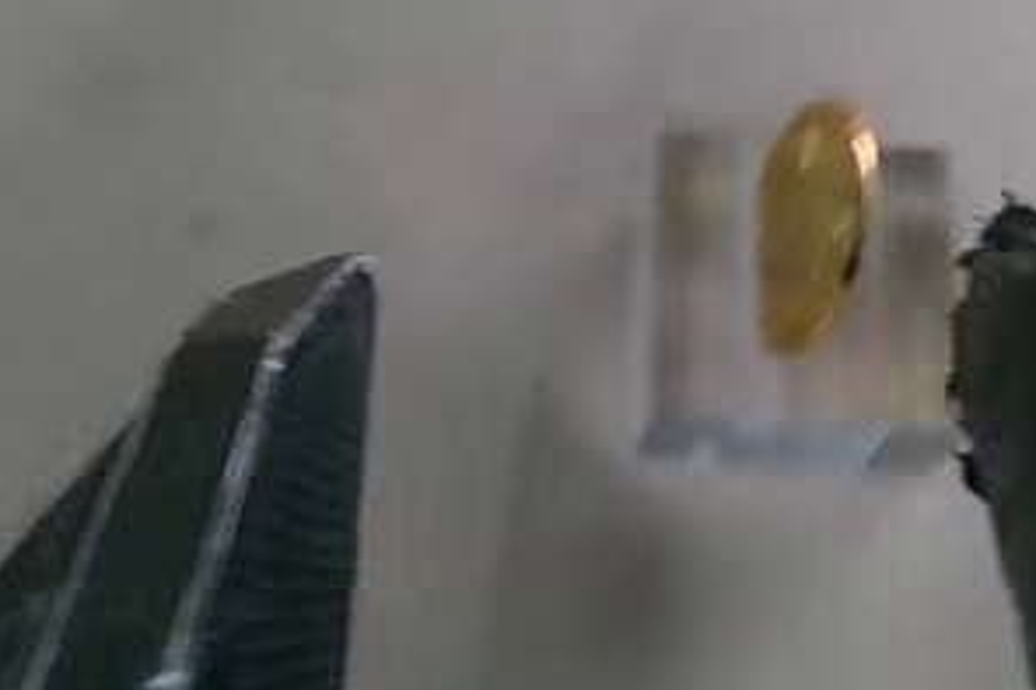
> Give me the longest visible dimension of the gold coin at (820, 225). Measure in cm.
2.1 cm
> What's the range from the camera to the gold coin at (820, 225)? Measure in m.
0.117 m
